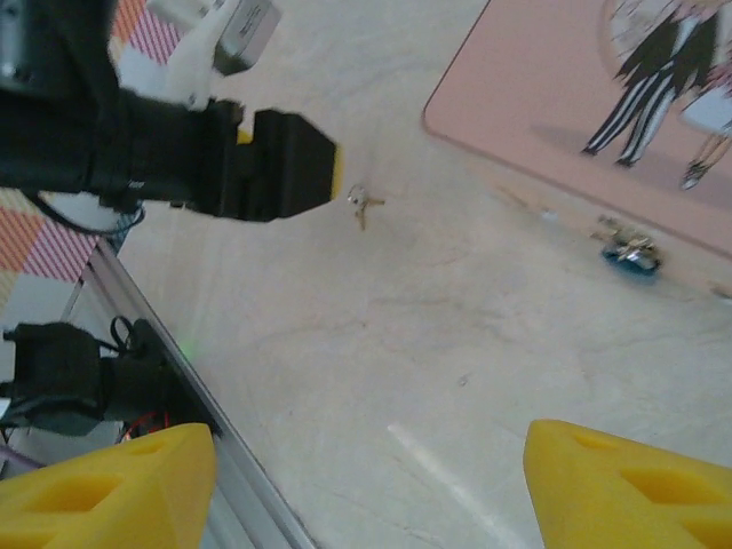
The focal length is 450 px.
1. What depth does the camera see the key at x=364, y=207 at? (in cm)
37.1 centimetres
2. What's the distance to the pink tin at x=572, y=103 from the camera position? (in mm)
196 millimetres
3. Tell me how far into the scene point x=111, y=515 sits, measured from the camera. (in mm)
61 millimetres
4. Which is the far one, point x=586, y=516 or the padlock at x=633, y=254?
the padlock at x=633, y=254
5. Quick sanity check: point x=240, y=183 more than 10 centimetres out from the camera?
yes
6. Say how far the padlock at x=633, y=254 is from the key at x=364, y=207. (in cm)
21.6 centimetres
